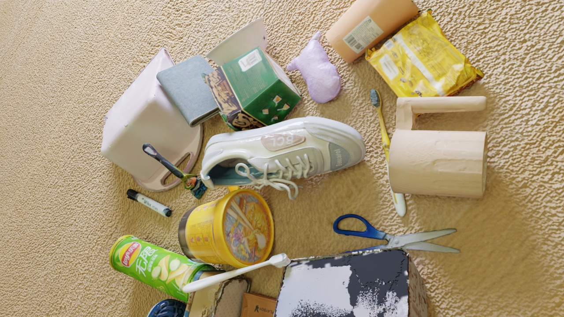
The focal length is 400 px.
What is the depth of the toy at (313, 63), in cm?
64.1
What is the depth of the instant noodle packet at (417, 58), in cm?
55.3
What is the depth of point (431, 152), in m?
0.46
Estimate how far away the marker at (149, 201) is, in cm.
80.2
